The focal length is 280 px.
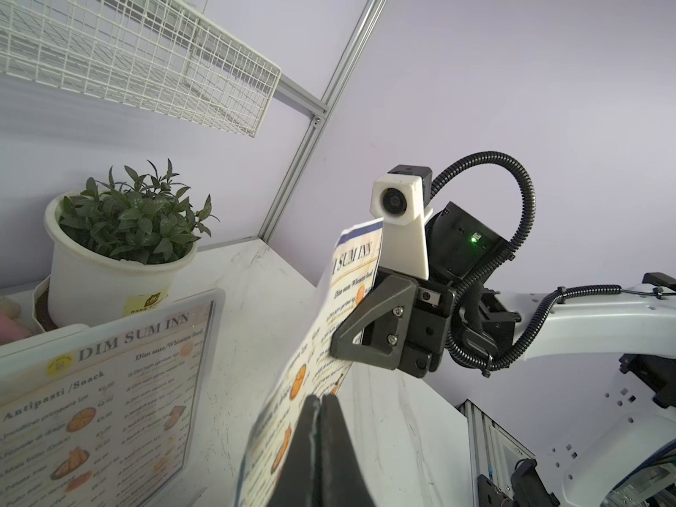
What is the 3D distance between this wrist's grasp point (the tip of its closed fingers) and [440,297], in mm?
155

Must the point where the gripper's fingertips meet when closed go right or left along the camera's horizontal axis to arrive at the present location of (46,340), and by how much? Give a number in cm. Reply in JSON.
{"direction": "left", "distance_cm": 15.7}

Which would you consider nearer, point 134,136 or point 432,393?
point 134,136

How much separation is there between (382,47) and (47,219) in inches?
29.28

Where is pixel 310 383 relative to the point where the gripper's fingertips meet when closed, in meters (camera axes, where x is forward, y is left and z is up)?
(0.047, 0.010, -0.012)

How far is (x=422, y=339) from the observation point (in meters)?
0.229

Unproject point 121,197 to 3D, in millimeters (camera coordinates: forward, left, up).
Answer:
(314, 250, 61)

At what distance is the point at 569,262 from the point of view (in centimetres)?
64.7

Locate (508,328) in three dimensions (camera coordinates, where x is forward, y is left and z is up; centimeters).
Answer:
(30.2, -17.4, -7.2)

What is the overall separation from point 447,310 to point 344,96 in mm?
697

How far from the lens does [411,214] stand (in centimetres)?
20.7

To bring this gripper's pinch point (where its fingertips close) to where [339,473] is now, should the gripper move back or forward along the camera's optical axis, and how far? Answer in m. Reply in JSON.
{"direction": "back", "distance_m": 0.032}

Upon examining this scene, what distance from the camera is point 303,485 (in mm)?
61

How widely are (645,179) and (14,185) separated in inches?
40.09

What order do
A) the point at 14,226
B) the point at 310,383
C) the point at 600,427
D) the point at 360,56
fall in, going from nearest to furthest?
the point at 310,383 → the point at 14,226 → the point at 600,427 → the point at 360,56

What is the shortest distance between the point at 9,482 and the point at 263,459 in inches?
6.65

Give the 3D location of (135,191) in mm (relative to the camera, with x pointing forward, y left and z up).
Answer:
(323, 239, 69)

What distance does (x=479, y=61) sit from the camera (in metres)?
0.641

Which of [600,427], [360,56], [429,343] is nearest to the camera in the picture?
[429,343]

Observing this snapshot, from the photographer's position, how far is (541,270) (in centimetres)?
66.8

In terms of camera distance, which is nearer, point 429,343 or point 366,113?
point 429,343

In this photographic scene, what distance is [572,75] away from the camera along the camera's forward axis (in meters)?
0.589

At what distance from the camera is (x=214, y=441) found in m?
0.360

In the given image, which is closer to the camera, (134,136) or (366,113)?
(134,136)

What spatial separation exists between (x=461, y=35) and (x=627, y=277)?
1.956 ft

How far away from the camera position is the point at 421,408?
64.7 cm

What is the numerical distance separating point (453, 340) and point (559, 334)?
0.408ft
